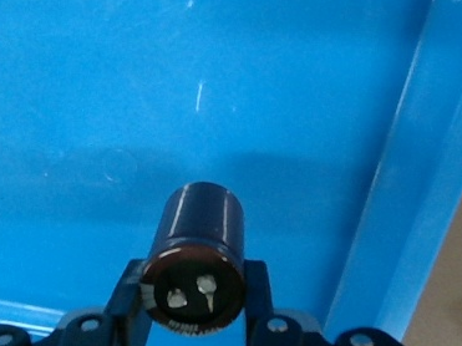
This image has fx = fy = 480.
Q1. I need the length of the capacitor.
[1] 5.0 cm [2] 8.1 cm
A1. [1]

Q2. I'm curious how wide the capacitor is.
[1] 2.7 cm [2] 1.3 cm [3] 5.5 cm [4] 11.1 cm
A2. [1]

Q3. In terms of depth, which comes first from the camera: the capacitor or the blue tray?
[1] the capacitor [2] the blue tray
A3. [1]

